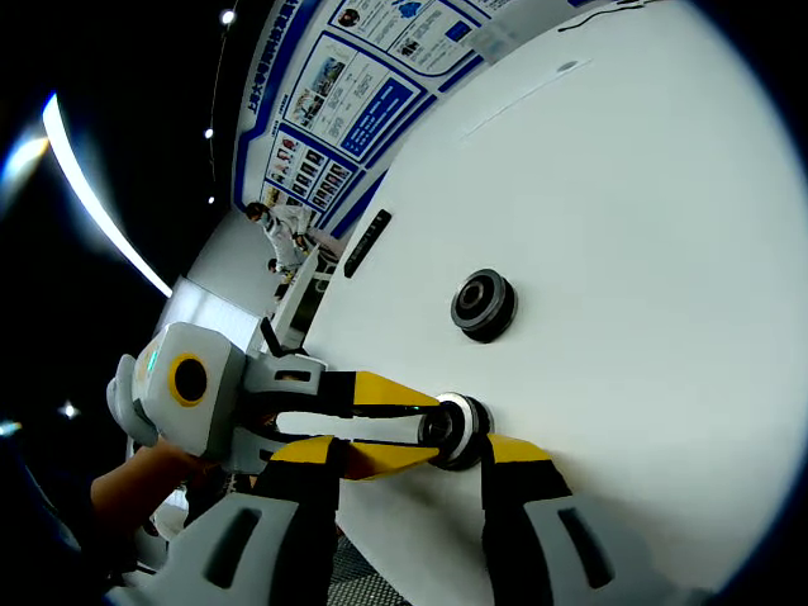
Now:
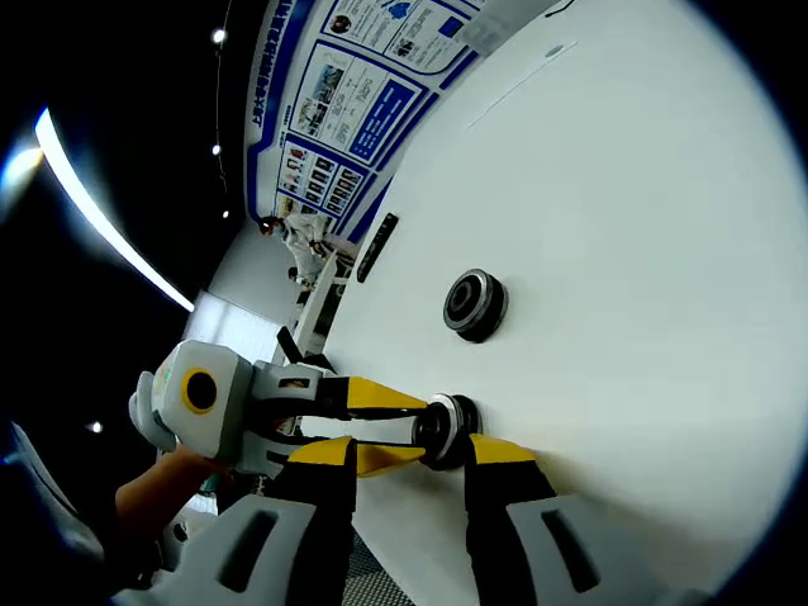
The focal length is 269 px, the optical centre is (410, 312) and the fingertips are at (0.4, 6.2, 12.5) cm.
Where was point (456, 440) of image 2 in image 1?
[471, 440]
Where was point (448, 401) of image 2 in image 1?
[461, 399]
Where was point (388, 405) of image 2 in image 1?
[398, 402]
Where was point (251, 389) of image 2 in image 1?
[243, 381]
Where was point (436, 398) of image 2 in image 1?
[446, 397]
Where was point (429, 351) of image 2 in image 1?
[431, 350]
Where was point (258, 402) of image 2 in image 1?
[251, 395]
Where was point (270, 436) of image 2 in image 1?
[263, 433]
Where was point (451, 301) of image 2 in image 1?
[460, 299]
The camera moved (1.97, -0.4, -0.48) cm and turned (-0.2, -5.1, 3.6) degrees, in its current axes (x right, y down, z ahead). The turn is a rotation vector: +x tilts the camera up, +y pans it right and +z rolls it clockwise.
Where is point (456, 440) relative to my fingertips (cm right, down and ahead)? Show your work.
In image 1: (471, 440)
Lens distortion: small
Corrected for the turn = (471, 440) rotated by (0.2, 5.1, -3.6) degrees = (505, 437)
Parallax in x = 505 - 456 = 49 px
Pixels from centre = 505 - 410 = 95 px
Depth = (focal length * move right - pixels from centre * move ahead) / parallax = (269 * 1.97 - 95 * (-0.48)) / 49 = (529.93 - (-45.6)) / 49 = 575.53 / 49 = 11.7 cm
Right of the camera ≈ 2.2 cm
Down from the camera ≈ 6.1 cm
Offset = (right, down, depth) - fingertips = (2.2, 6.1, 11.7) - (0.4, 6.2, 12.5) = (1.8, -0.1, -0.8) cm
Between the fingers? yes
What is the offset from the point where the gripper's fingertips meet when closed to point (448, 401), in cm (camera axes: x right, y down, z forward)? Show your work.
In image 1: (461, 399)
Lens distortion: small
Corrected for the turn = (461, 399) rotated by (0.2, 5.1, -3.6) degrees = (492, 396)
Parallax in x = 492 - 448 = 44 px
Pixels from centre = 492 - 410 = 82 px
Depth = (focal length * move right - pixels from centre * move ahead) / parallax = (269 * 1.97 - 82 * (-0.48)) / 44 = (529.93 - (-39.36)) / 44 = 569.29 / 44 = 12.9 cm
Right of the camera ≈ 1.9 cm
Down from the camera ≈ 4.4 cm
Offset = (right, down, depth) - fingertips = (1.9, 4.4, 12.9) - (0.4, 6.2, 12.5) = (1.5, -1.8, 0.4) cm
Between the fingers? maybe
